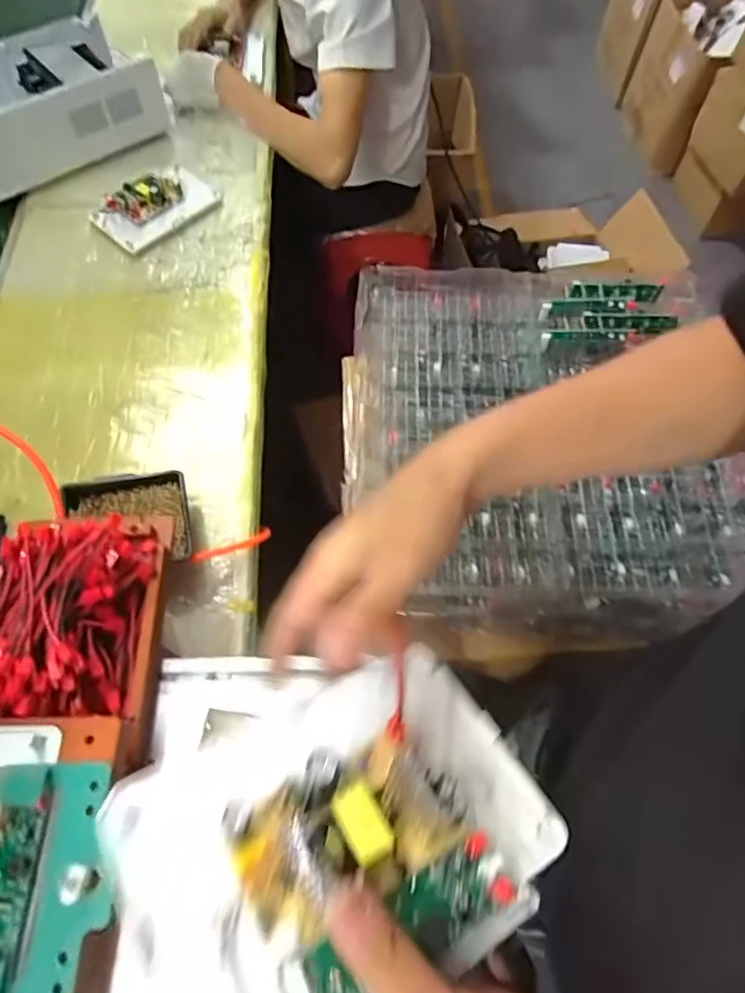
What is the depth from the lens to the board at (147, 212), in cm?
93.7
